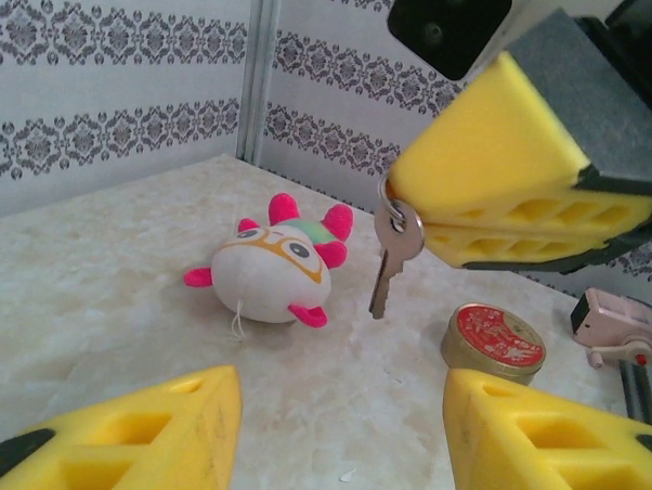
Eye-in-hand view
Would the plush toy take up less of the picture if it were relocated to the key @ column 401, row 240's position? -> No
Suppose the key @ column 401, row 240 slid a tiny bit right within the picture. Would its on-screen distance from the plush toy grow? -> Yes
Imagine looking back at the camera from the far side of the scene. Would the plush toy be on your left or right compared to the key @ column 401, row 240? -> Right
